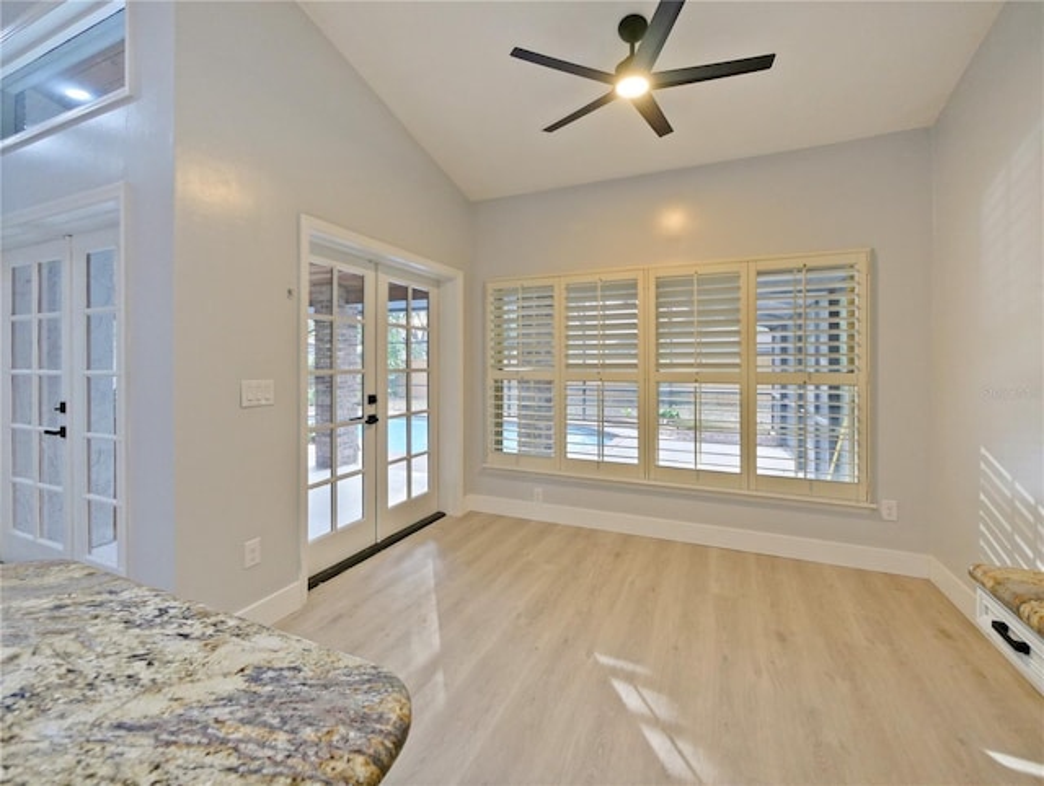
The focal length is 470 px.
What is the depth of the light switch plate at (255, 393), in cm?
228.5
